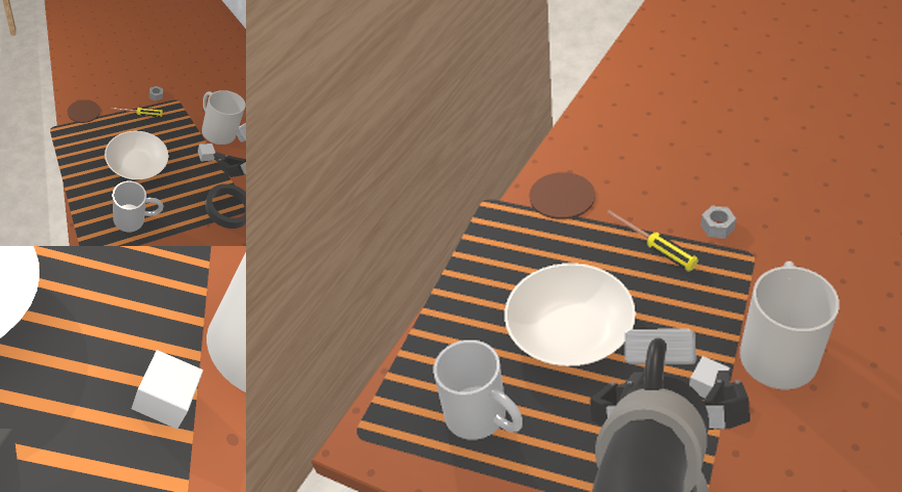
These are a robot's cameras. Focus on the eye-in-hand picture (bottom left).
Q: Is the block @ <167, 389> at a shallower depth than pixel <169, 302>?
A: Yes.
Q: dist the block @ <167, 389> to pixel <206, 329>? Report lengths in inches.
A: 3.4 inches.
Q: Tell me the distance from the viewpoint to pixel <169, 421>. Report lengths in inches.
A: 10.7 inches.
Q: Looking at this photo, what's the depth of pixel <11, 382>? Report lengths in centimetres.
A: 27.7 centimetres.
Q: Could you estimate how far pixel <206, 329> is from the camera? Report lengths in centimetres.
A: 32.5 centimetres.
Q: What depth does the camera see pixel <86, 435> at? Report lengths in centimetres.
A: 26.5 centimetres.
